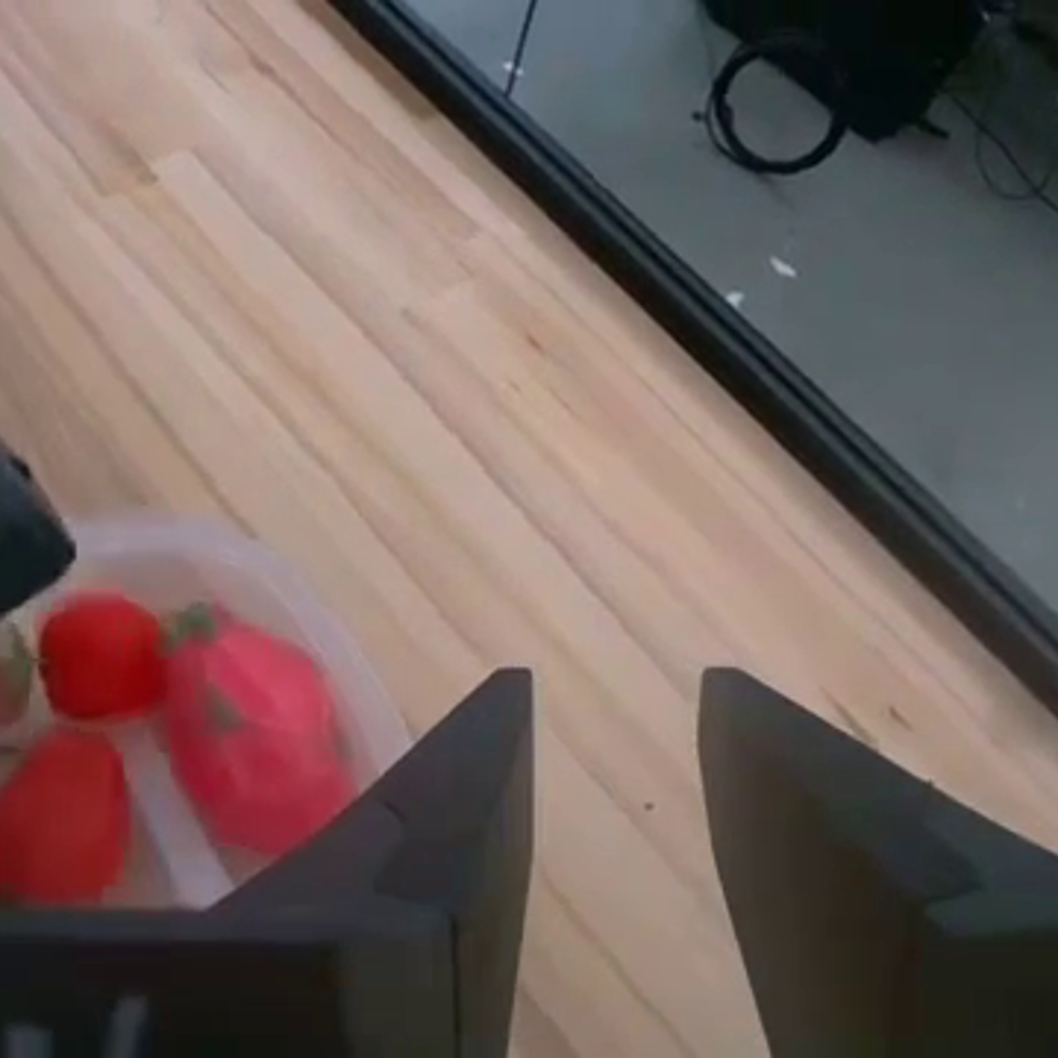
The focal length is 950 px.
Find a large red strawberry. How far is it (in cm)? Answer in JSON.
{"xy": [248, 718], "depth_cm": 26.0}
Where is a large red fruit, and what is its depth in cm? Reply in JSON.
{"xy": [48, 836], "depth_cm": 24.6}
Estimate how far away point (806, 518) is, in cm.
42.8
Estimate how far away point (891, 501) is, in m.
0.43
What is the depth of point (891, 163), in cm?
227.2
